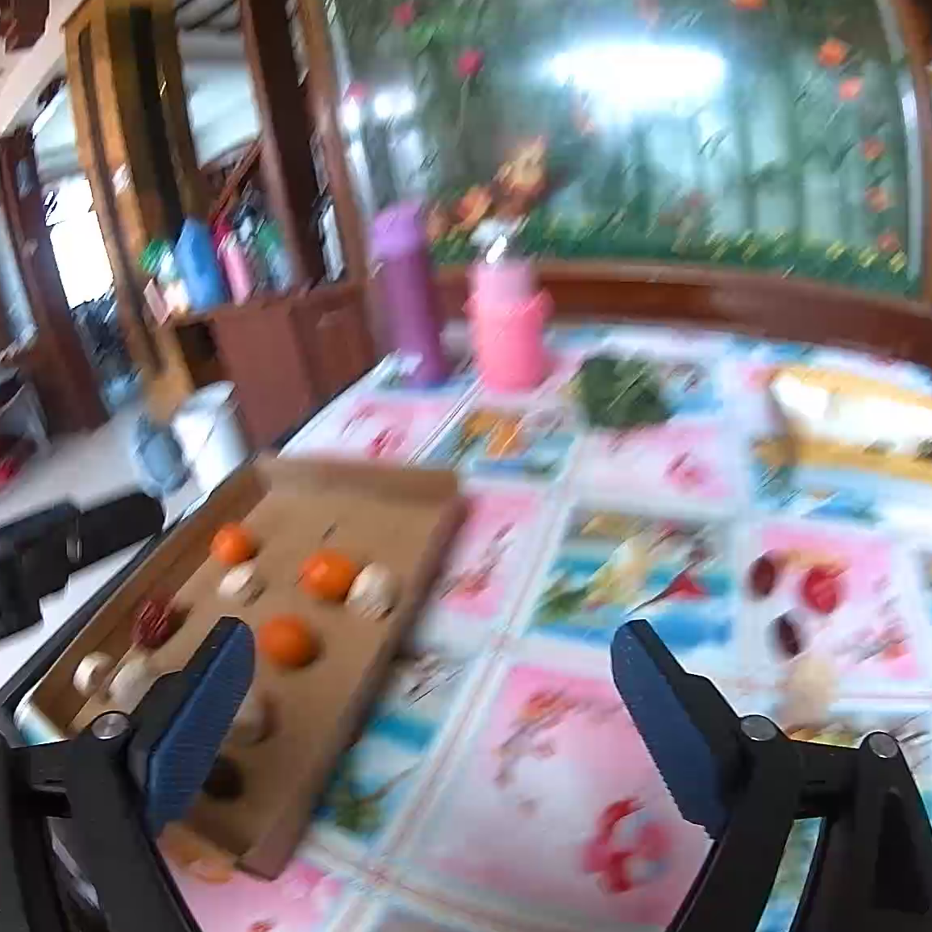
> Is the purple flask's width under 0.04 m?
nope
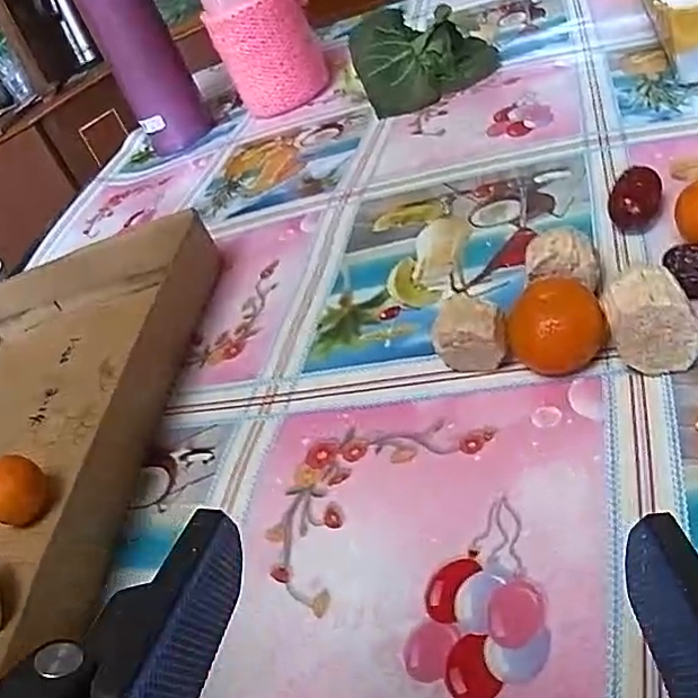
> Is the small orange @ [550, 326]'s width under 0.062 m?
yep
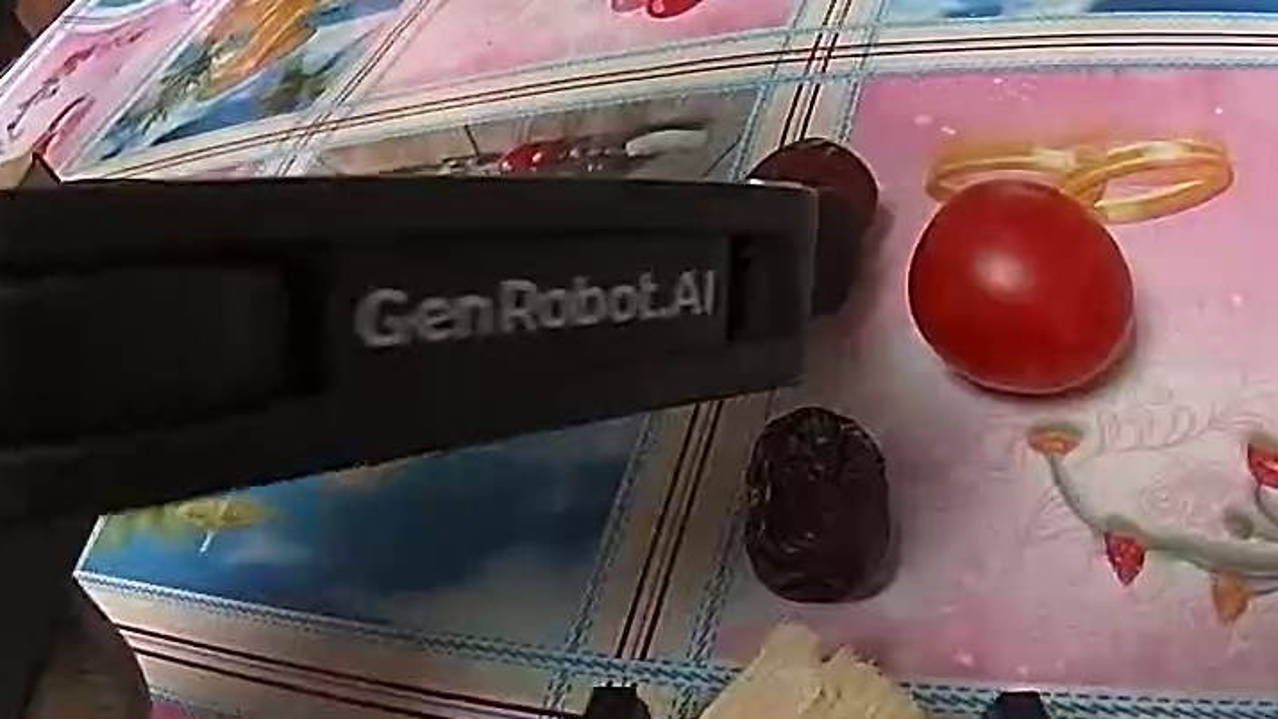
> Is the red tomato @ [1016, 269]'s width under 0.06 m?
yep
